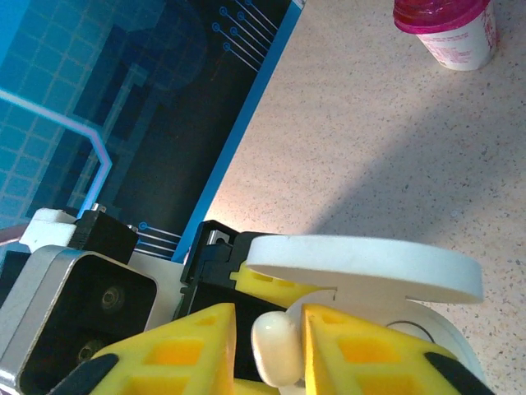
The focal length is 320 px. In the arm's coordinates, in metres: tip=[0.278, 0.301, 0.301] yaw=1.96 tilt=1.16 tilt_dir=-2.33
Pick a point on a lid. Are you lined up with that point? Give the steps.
Lid: pixel (364, 267)
Going straight down, the gripper lands at: (268, 320)
Offset right in the picture ≈ 0.038 m
Offset up in the picture ≈ 0.005 m
Picture right, in the arm's axes = (cos(yaw), sin(yaw)) = (cos(1.96), sin(1.96)) = (-0.379, 0.925)
Picture up, in the arm's axes = (-sin(yaw), cos(yaw)) = (-0.925, -0.379)
Move = offset right × picture right + offset up × picture up = 0.038 × (-0.379, 0.925) + 0.005 × (-0.925, -0.379) = (-0.019, 0.033) m
Goal = tip + move = (0.278, 0.301) + (-0.019, 0.033) = (0.259, 0.334) m
Length of the move = √((-0.019)² + 0.033²) = 0.038 m
Lined up (within 0.02 m)? 0.038 ≥ 0.02, so no
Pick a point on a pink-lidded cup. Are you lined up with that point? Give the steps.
Pink-lidded cup: pixel (457, 29)
Going straight down, the gripper lands at: (268, 320)
Offset right in the picture ≈ 0.076 m
Offset up in the picture ≈ 0.290 m
Picture right, in the arm's axes = (cos(yaw), sin(yaw)) = (cos(1.96), sin(1.96)) = (-0.379, 0.925)
Picture up, in the arm's axes = (-sin(yaw), cos(yaw)) = (-0.925, -0.379)
Move = offset right × picture right + offset up × picture up = 0.076 × (-0.379, 0.925) + 0.290 × (-0.925, -0.379) = (-0.297, -0.040) m
Goal = tip + move = (0.278, 0.301) + (-0.297, -0.040) = (-0.019, 0.261) m
Length of the move = √((-0.297)² + (-0.040)²) = 0.300 m
Lined up (within 0.02 m)? 0.300 ≥ 0.02, so no
